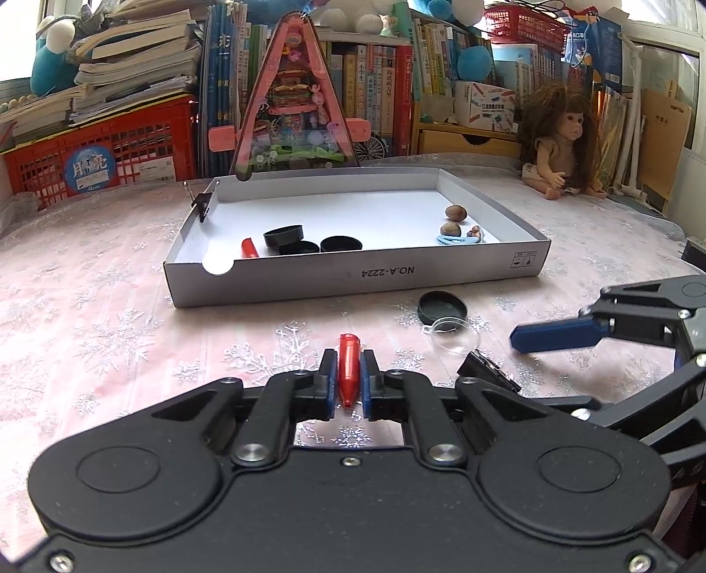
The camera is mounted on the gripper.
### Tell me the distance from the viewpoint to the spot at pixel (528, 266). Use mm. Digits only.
254

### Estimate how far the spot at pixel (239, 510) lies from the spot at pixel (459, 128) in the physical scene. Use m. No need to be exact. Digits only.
0.65

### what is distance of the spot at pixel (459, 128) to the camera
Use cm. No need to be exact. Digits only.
56

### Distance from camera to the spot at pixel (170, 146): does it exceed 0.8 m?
nope

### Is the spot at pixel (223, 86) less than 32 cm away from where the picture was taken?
nope

